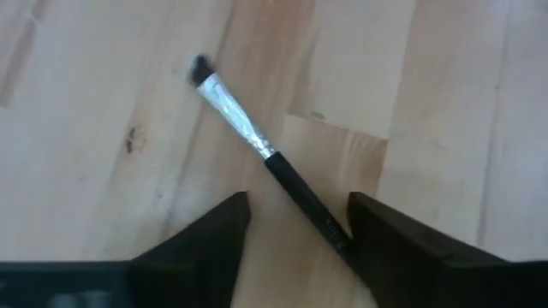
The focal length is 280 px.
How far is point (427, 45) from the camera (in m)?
0.11
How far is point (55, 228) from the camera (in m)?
0.09
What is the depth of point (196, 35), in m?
0.10
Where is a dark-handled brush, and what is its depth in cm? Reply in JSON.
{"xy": [206, 80], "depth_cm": 10.0}
